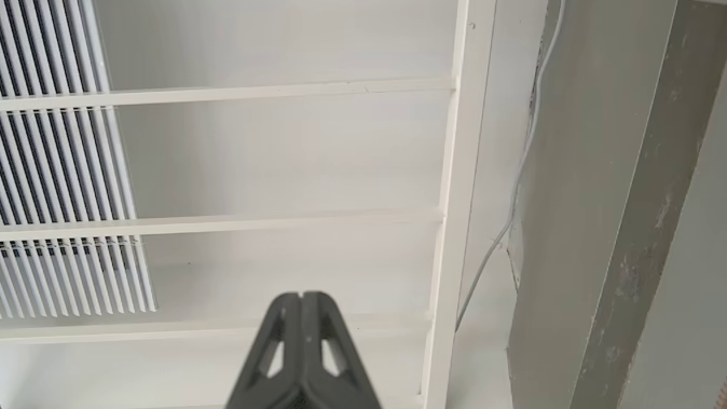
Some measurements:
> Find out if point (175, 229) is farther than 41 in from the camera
no
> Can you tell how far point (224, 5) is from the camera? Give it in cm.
91.0 cm
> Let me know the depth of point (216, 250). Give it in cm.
105.4 cm
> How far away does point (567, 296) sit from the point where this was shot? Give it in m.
0.835 m
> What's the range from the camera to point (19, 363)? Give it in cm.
94.7 cm
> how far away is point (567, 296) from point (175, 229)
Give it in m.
0.601 m
